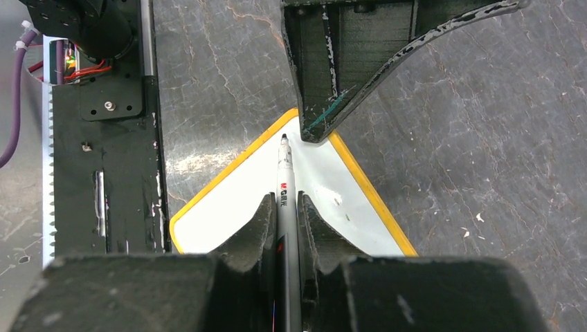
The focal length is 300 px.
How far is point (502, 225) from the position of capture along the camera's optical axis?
0.343 meters

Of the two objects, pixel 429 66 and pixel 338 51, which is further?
pixel 429 66

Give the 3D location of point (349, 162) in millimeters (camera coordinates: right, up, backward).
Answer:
(35, 3, -183)

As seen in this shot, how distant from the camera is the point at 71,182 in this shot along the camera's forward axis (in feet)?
1.080

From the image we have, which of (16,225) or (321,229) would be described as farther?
(16,225)

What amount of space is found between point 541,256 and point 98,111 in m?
0.532

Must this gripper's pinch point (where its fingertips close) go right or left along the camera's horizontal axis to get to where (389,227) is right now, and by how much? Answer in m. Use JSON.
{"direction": "right", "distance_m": 0.060}

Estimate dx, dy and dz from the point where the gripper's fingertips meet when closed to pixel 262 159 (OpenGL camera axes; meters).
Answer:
(-0.020, 0.022, -0.068)

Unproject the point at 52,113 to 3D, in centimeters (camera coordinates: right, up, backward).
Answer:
(-27.6, 6.1, -34.2)

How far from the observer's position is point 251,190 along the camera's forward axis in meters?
0.229

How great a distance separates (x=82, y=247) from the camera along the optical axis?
0.318 m

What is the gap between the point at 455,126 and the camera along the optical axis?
361 mm

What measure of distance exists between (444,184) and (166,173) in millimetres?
322

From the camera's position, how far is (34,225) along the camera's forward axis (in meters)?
0.322

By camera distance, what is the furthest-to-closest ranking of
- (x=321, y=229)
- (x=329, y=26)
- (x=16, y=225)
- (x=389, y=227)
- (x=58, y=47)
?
(x=58, y=47), (x=16, y=225), (x=389, y=227), (x=329, y=26), (x=321, y=229)

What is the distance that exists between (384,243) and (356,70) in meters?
0.103

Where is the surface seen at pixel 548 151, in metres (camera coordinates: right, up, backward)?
(0.311, 0.019, -0.360)

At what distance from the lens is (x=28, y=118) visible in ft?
1.125

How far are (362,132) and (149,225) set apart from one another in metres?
0.265

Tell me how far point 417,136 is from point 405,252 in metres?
0.218

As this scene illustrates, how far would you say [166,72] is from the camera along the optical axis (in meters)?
0.360

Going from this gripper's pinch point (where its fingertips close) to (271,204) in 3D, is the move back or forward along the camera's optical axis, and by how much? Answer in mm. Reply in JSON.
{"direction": "back", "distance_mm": 25}

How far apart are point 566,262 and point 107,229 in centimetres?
51.6

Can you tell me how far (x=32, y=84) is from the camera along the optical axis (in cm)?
35.0

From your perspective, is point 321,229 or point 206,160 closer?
point 321,229

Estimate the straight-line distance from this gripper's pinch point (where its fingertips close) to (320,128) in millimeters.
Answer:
51

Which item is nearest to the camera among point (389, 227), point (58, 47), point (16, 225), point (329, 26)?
point (329, 26)
